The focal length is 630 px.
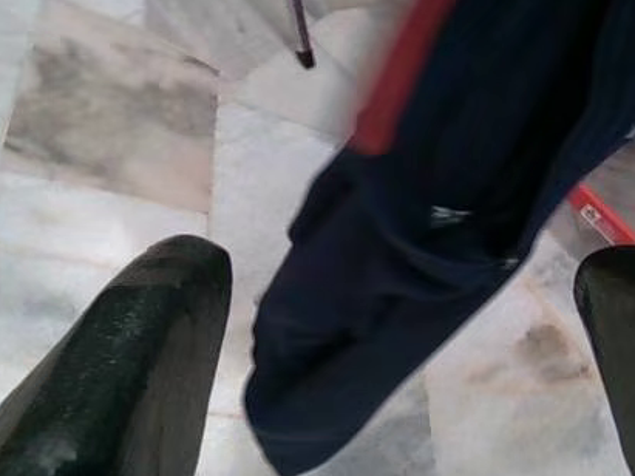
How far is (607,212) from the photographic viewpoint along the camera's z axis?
0.943 m

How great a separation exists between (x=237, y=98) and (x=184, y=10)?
0.217 meters

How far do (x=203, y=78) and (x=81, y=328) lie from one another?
1056mm

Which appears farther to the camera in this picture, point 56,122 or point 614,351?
point 56,122

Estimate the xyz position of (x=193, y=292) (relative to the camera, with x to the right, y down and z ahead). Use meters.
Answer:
(-0.015, 0.007, 0.081)

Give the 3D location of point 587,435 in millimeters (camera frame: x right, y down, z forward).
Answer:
(396, 288, 888)

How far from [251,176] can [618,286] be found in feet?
3.055

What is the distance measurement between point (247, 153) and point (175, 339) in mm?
961

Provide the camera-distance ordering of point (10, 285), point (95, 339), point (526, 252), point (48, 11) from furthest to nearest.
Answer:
point (48, 11) → point (10, 285) → point (526, 252) → point (95, 339)

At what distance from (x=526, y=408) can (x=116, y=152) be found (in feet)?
2.377

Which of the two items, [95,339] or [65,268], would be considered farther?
[65,268]

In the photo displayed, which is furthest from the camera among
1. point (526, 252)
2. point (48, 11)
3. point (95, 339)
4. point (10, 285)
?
point (48, 11)

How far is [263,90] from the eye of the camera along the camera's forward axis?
42.62 inches

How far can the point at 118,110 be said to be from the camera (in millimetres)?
1015

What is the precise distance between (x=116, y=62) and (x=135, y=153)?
0.186m

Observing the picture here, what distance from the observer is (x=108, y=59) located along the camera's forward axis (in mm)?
1058

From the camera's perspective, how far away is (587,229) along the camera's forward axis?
1064mm

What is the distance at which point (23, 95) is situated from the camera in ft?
3.283

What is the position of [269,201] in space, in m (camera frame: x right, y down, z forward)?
(-0.072, -0.057, 0.982)

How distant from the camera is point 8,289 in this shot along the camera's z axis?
0.857 m

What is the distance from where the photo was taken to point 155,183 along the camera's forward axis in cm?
96.4

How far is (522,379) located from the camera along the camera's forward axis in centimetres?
91.3

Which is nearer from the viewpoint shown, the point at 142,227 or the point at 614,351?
the point at 614,351
